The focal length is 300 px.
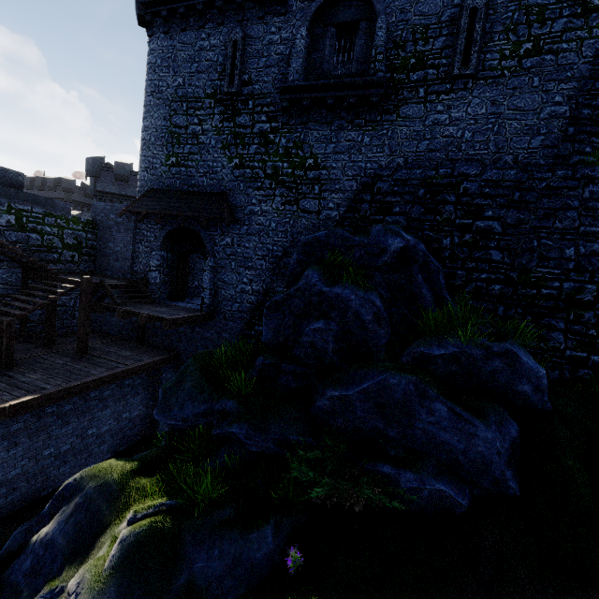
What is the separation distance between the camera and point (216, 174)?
1381 cm

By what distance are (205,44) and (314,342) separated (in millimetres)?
14698

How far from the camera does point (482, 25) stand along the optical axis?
1016cm

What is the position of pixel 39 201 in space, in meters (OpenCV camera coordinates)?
(-14.28, -5.38, 16.47)

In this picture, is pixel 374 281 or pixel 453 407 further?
pixel 374 281

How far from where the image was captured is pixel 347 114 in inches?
457

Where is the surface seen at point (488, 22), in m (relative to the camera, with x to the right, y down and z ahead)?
(6.42, -9.41, 10.20)

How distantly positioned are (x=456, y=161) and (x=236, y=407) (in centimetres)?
1102

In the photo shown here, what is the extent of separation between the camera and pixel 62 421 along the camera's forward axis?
10469 mm

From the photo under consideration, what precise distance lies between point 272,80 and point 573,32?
10.4 m

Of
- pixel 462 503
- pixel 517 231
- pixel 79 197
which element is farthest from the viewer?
pixel 79 197

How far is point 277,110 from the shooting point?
1273 centimetres

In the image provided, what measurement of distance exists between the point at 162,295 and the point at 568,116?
17813 millimetres

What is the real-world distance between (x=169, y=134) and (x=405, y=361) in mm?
14841

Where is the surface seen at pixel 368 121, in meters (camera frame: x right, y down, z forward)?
(2.62, -6.80, 11.42)

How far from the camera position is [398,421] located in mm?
6539

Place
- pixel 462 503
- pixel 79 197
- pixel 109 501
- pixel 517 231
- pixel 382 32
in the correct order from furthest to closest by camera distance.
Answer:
pixel 79 197
pixel 382 32
pixel 517 231
pixel 109 501
pixel 462 503

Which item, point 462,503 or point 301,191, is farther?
point 301,191

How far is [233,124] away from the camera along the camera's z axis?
1342 cm

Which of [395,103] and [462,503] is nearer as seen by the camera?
[462,503]

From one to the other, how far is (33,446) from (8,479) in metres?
0.96

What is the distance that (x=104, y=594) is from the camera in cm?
541

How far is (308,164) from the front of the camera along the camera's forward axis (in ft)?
40.7
